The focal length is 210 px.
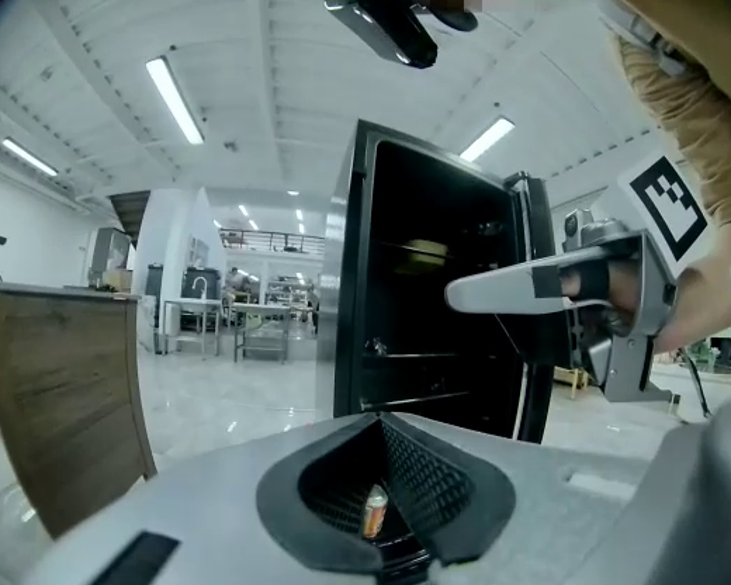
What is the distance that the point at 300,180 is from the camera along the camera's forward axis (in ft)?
8.143

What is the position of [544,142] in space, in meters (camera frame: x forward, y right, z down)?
(1.376, 1.645, -1.445)

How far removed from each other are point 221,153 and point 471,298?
2959 mm

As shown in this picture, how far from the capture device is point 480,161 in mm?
1829

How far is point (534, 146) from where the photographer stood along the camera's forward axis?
1463mm

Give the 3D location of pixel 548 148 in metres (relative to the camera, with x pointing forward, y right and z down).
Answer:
(1.412, 1.729, -1.429)

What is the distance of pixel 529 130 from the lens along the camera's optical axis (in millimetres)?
1315

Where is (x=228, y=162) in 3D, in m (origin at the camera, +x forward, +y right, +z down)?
(2.086, -1.629, -1.547)

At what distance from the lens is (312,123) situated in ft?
5.465

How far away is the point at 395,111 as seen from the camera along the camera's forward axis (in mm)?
1500

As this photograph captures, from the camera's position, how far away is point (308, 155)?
2077 millimetres

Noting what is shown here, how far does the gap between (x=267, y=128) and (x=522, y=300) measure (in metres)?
2.482

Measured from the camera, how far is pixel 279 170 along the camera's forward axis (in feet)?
7.549

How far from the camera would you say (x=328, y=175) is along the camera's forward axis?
93.55 inches
